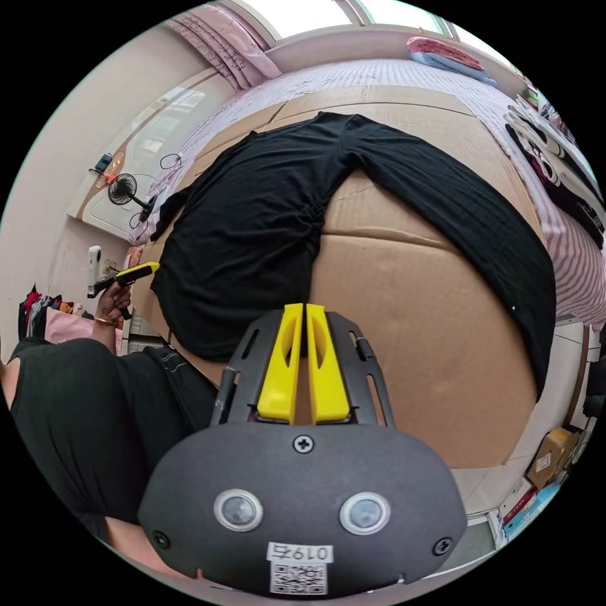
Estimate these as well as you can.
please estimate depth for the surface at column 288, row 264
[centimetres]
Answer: roughly 22 cm
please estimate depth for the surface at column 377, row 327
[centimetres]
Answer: roughly 17 cm
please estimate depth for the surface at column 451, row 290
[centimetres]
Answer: roughly 14 cm
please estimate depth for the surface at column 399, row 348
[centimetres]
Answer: roughly 16 cm
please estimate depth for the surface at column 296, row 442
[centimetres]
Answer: roughly 4 cm
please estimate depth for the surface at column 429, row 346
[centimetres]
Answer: roughly 14 cm
